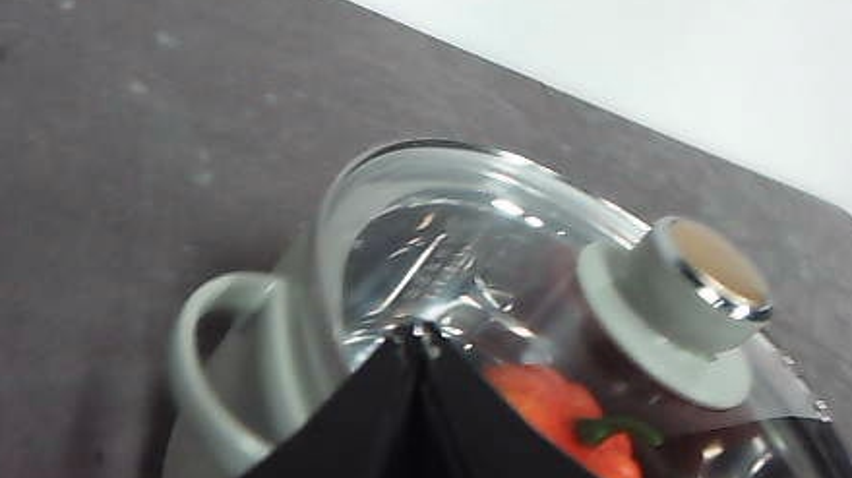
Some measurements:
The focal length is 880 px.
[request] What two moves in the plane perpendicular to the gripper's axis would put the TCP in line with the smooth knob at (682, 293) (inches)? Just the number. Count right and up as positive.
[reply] +3.2, -2.2
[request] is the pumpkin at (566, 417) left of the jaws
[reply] No
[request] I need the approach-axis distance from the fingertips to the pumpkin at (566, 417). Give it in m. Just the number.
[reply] 0.170
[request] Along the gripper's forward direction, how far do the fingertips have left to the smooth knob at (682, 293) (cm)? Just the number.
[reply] 12.5
